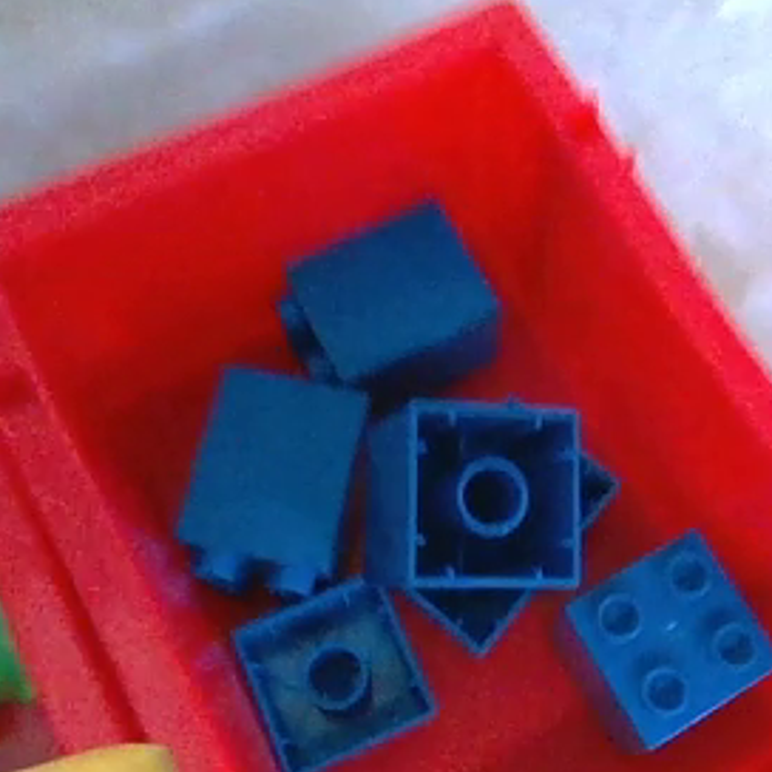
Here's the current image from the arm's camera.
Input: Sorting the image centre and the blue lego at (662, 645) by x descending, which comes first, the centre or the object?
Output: The object
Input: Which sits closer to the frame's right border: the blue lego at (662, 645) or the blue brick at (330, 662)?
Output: The blue lego
